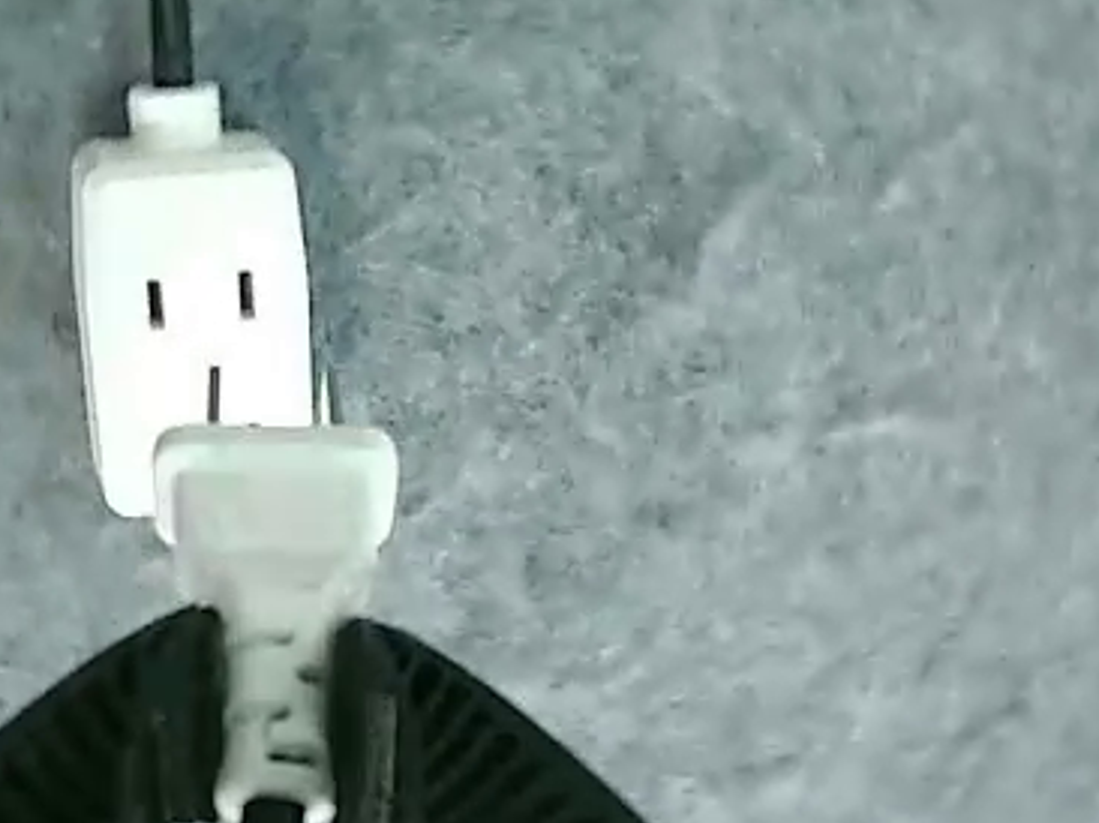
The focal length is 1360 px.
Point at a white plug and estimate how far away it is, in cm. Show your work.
Location: (193, 262)
Opposite edges: (80, 307), (307, 287)
Apparent size = √((307 − 80)² + (307 − 287)²) = 228 px
Real size ≈ 3.3 cm
Distance = focal length × real size / apparent size = 1360 × 3.3 / 228 = 19.7 cm
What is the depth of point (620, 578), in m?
0.247
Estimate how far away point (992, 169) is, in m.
0.233
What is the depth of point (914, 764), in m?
0.273
